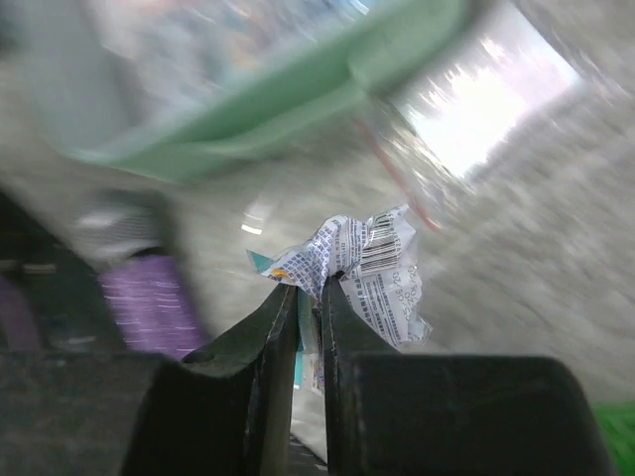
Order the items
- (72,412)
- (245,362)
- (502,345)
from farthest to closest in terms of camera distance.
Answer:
(502,345) → (245,362) → (72,412)

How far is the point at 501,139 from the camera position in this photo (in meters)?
0.235

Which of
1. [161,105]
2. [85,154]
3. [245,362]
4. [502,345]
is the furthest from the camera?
[161,105]

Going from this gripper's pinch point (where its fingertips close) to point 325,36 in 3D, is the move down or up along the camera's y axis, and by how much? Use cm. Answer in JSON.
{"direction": "up", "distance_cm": 11.3}

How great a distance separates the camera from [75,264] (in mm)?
322

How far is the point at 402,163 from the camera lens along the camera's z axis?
253mm

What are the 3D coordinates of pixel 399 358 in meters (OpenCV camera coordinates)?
(0.006, 0.011, 0.033)

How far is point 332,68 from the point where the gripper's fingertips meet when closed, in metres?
0.120

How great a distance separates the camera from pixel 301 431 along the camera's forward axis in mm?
271

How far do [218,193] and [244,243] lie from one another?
0.139 ft

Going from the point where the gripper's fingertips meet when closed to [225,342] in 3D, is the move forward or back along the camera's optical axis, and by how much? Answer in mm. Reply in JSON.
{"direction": "back", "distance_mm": 65}

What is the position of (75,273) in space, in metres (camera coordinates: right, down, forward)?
(-0.208, 0.031, 0.322)

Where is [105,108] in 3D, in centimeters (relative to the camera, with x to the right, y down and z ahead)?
(-15.1, -8.8, 26.5)

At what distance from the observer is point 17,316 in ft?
1.099

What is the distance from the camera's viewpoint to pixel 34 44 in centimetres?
24.9

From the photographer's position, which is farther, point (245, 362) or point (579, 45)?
point (579, 45)

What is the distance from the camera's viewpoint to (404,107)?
9.89 inches

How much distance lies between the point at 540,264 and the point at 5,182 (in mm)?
435

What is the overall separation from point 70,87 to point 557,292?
0.323m

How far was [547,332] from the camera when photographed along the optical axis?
23.1 centimetres

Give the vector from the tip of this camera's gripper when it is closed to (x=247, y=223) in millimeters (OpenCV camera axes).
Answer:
(-51, -27, 133)

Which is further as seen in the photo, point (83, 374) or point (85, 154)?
point (85, 154)

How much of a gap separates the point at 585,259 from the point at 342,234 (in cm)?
16.9

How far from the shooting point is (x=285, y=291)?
0.125m

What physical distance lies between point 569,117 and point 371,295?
0.593 ft

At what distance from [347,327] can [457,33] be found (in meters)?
0.219

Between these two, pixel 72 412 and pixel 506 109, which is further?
pixel 506 109
